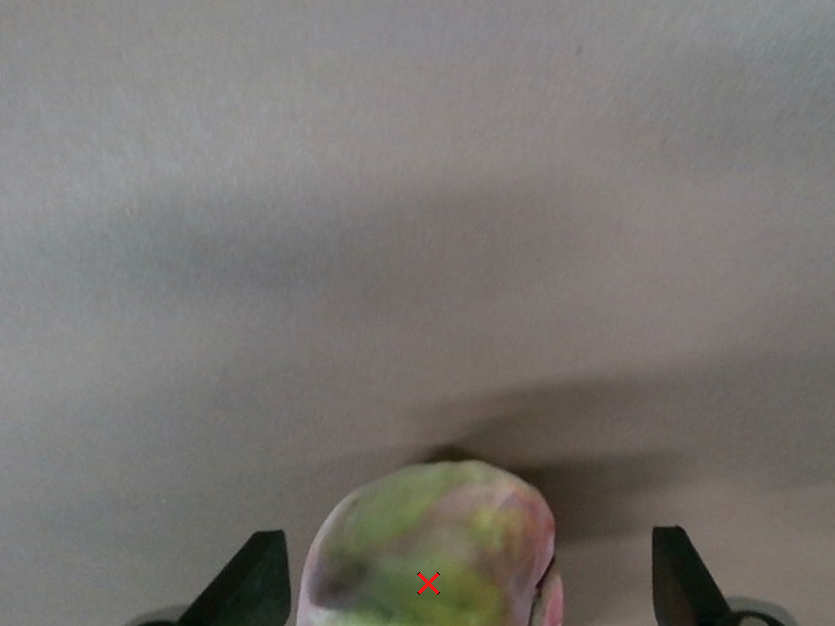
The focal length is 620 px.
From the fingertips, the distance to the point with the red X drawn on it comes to 0.02 meters.
